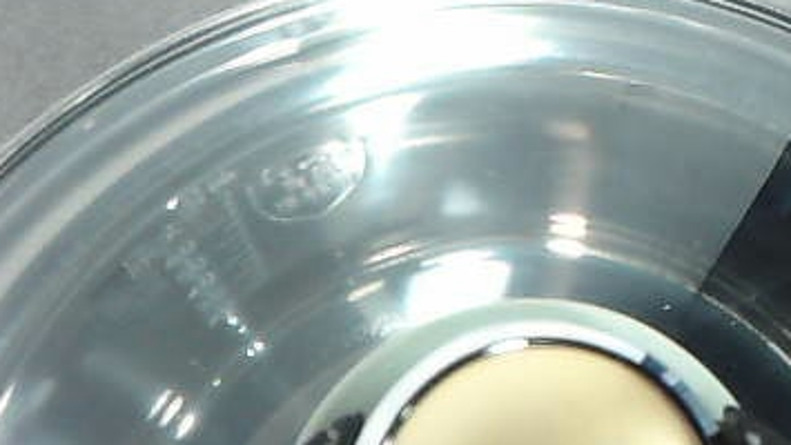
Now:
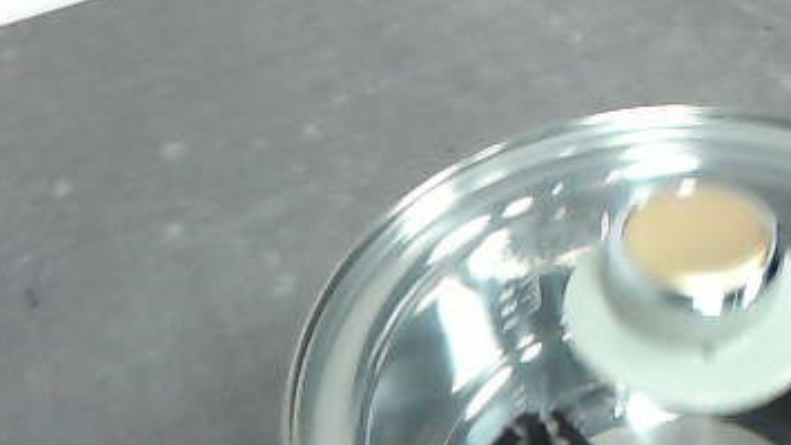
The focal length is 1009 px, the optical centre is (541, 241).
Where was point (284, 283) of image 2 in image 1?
out of view
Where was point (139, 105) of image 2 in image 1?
out of view
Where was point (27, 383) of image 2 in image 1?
out of view
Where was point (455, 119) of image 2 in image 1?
out of view
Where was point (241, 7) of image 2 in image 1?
out of view
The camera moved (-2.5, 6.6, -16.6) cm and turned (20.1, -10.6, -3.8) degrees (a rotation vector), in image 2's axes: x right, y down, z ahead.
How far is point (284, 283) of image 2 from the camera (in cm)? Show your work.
Same point in image 1: out of view, so can't triangulate
Depth by eye ≈ 52.8 cm
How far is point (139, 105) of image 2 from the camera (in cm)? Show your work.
Same point in image 1: out of view, so can't triangulate
Depth by eye ≈ 64.3 cm
